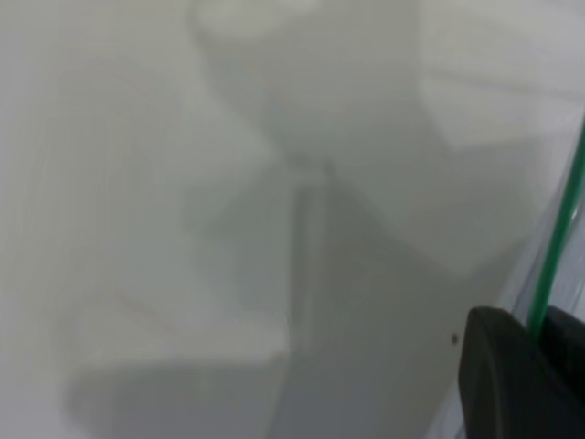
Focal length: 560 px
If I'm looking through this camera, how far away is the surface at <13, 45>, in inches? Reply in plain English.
Looks like 9.9 in.

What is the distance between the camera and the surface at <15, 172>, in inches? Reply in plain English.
Estimated at 9.5 in.

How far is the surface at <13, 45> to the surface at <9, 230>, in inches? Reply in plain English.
Around 3.3 in, point to point.

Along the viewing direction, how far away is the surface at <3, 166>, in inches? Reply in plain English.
It's 9.4 in away.

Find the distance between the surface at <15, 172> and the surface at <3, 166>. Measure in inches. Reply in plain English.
About 0.2 in apart.

